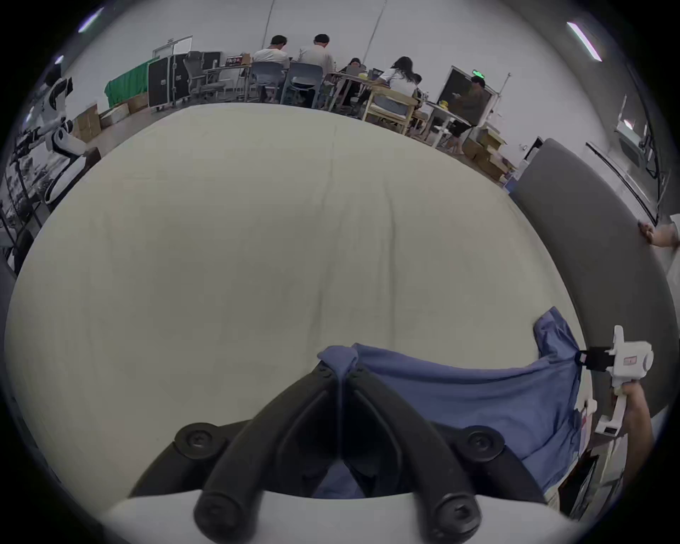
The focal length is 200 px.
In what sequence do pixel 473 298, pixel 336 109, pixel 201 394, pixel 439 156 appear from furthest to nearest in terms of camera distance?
pixel 336 109 → pixel 439 156 → pixel 473 298 → pixel 201 394

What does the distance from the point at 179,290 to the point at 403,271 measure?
29.9 centimetres

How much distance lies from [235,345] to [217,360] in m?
0.026

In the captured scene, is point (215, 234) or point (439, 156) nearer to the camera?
point (215, 234)

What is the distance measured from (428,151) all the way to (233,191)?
2.923 feet

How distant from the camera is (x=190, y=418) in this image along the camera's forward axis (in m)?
0.122

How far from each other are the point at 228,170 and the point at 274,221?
19.4 centimetres

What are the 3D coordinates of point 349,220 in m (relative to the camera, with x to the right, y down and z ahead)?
(0.015, -0.084, 0.318)

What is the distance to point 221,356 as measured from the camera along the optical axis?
16.6 cm

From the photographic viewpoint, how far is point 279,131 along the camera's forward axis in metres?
0.506

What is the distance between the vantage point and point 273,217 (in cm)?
28.5

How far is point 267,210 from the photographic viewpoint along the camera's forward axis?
290 mm

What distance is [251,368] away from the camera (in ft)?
0.554

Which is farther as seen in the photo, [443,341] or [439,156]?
[439,156]

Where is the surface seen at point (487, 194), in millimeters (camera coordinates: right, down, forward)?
(639, -339, 680)

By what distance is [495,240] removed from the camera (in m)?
0.439

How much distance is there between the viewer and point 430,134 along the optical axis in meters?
2.811

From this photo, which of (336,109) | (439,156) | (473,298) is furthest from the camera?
(336,109)

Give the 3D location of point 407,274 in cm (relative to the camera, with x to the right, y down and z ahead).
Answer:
(9.8, 0.2, 28.2)

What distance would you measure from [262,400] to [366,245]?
0.786ft

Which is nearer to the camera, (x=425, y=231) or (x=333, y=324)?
(x=333, y=324)

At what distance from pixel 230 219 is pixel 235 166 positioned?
17.2cm

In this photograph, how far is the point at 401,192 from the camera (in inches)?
16.66
